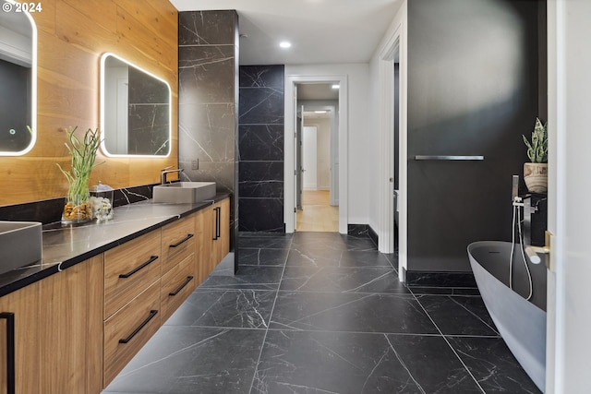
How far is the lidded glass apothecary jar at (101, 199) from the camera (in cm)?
180.3
